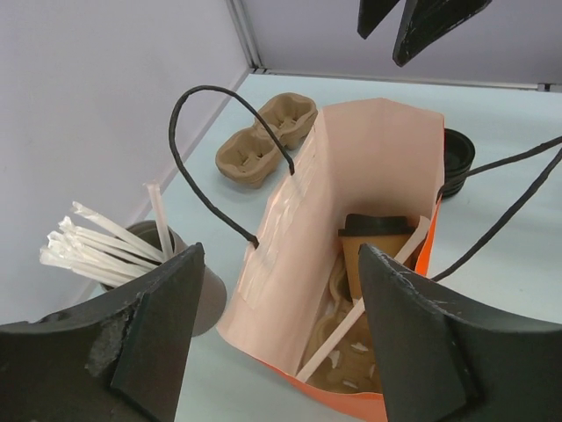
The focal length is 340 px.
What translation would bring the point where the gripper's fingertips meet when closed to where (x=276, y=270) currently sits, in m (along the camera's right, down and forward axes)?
(-0.005, 0.031, 0.143)

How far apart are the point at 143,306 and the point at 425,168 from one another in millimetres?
289

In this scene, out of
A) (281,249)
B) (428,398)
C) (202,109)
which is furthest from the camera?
(202,109)

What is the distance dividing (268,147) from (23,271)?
43.2 centimetres

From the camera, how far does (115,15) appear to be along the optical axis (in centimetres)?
55.2

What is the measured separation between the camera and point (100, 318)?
0.244ft

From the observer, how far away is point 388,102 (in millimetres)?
298

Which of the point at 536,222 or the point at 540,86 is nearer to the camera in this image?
the point at 536,222

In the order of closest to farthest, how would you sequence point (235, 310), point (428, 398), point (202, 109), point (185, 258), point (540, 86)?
point (428, 398) → point (185, 258) → point (235, 310) → point (540, 86) → point (202, 109)

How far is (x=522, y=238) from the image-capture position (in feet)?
1.522

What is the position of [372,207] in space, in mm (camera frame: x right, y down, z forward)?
(109, -7, 420)

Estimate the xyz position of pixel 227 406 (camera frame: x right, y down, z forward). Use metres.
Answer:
(-0.072, 0.245, 0.433)

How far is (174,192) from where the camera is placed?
68.0 cm

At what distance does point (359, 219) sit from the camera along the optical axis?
15.42 inches

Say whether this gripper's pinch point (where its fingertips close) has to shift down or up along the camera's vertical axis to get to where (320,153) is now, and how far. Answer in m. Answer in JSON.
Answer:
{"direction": "up", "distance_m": 0.075}

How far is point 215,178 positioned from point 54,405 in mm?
628

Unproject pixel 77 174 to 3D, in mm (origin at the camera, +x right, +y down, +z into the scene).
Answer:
(-336, -63, 554)

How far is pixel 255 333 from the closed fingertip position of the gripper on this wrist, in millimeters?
148

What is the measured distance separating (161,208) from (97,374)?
1.161ft

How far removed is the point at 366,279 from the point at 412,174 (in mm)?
225

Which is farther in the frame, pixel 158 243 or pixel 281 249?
pixel 158 243

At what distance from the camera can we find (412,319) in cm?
9.2

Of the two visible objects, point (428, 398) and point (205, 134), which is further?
point (205, 134)

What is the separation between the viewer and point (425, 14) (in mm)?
278

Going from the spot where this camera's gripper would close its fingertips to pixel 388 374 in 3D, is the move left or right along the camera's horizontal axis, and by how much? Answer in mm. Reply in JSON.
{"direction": "right", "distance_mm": 36}

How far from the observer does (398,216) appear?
383 millimetres

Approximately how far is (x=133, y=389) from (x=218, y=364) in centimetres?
42.1
